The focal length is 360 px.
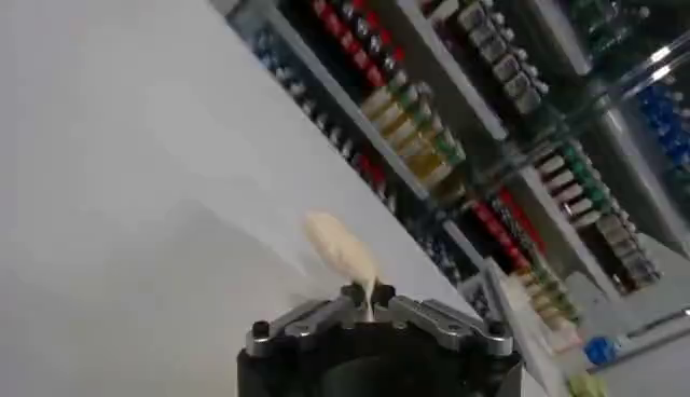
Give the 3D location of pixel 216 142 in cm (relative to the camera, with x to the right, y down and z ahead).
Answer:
(-11.9, -5.5, 32.4)

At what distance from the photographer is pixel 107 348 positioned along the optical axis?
0.158m

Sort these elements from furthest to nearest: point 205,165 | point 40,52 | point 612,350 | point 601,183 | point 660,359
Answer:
point 660,359
point 601,183
point 612,350
point 205,165
point 40,52

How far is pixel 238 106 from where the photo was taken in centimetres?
40.5

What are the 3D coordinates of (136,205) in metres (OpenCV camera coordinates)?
(-0.127, 0.001, 0.214)

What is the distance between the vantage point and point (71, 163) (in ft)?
0.644

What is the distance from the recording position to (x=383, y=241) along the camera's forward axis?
0.515 metres

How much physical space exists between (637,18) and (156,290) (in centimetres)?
159.0

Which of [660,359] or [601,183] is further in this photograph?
[660,359]

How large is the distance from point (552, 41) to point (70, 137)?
148.9 cm

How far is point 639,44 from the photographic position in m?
1.137

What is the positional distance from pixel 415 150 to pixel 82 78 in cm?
118.4

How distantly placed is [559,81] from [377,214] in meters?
1.155

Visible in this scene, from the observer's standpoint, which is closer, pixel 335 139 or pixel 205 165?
pixel 205 165

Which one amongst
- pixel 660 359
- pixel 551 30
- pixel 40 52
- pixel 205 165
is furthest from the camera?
pixel 660 359

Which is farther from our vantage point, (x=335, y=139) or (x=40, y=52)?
(x=335, y=139)

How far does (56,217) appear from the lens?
17.3 cm

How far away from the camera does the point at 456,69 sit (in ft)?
4.035

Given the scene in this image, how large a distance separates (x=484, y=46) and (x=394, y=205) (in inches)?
26.17

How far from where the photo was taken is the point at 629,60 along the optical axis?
1.115 metres

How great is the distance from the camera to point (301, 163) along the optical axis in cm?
44.6

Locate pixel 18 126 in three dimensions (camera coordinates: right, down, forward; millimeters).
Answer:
(-171, -40, 185)

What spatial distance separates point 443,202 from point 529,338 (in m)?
0.515
